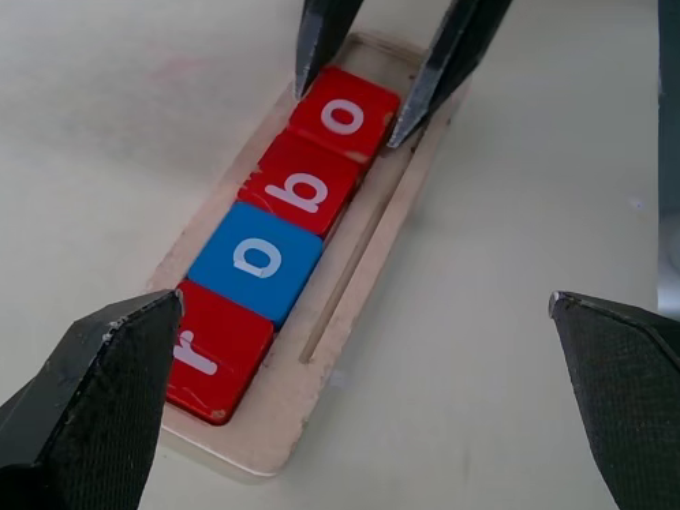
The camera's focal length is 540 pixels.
Distance from the point at <85, 207> to the wooden tray at <346, 281>, in centimeters?

8.5 centimetres

Find the depth of the wooden tray at <346, 281>. Answer in centimeters.

16.5 centimetres

Depth comparison between the point at <148, 411> and the point at <563, 267>: which is farther?

The point at <563, 267>

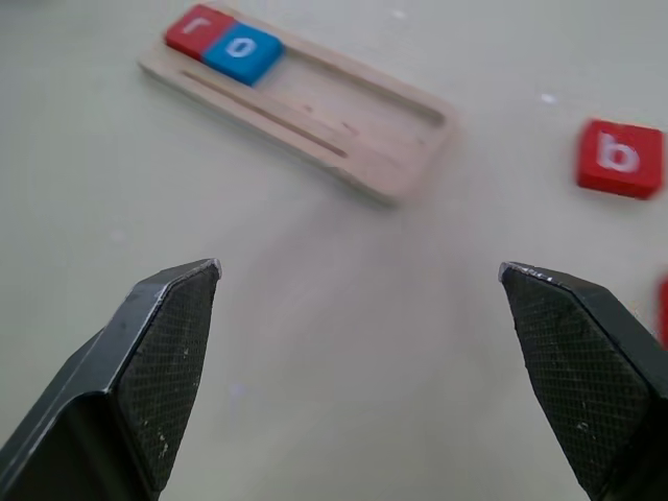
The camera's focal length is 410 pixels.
Distance from the point at <594, 354> to the point at <341, 115>, in centimeters?

15.5 centimetres

Find the depth of the tray at <334, 125>. Answer in centimeters.

19.2 centimetres

Depth comparison between the point at <600, 449> and the point at <367, 162>: which is farther?

The point at <367, 162>

